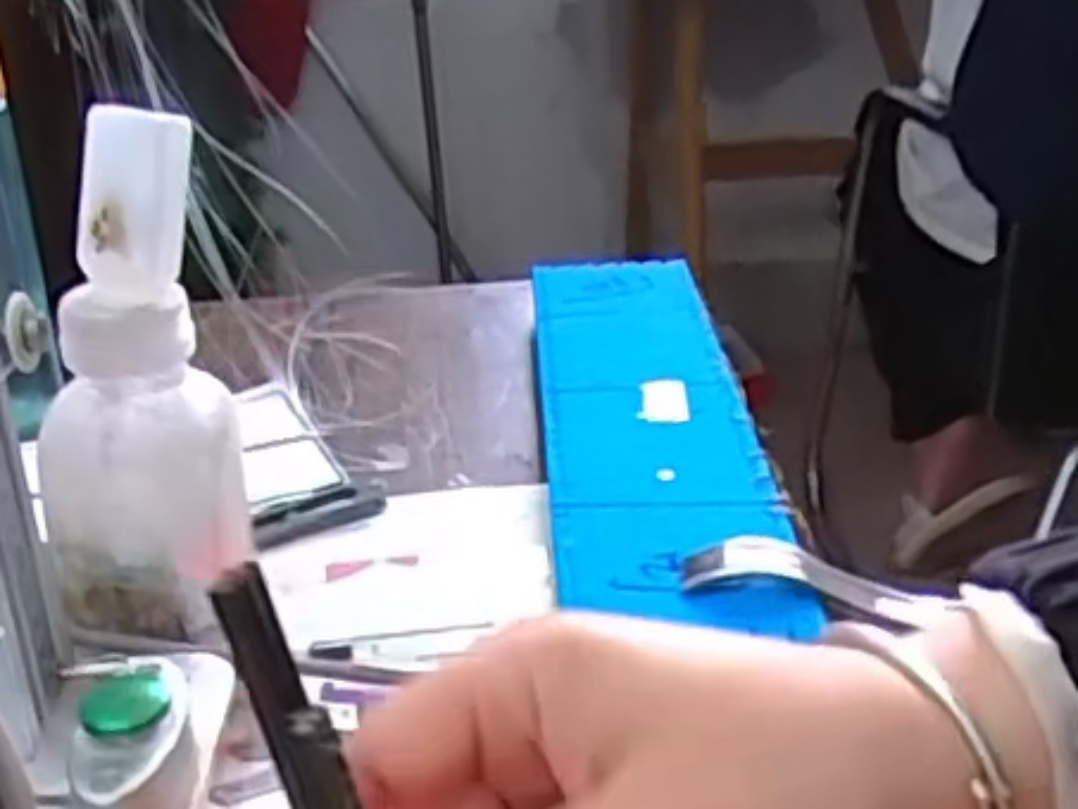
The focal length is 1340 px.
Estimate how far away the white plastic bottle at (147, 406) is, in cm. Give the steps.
Opposite edges: (93, 105), (161, 636)
Physical span ≈ 16.9 cm
Apparent span = √((161 - 93)² + (636 - 105)²) = 535 px
Depth = focal length × physical span / apparent span = 1340 × 16.9 / 535 = 42.3 cm
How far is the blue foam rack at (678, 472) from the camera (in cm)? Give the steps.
Opposite edges: (680, 258), (680, 622)
Physical span ≈ 14.9 cm
Apparent span = 622 - 258 = 364 px
Depth = focal length × physical span / apparent span = 1340 × 14.9 / 364 = 54.9 cm
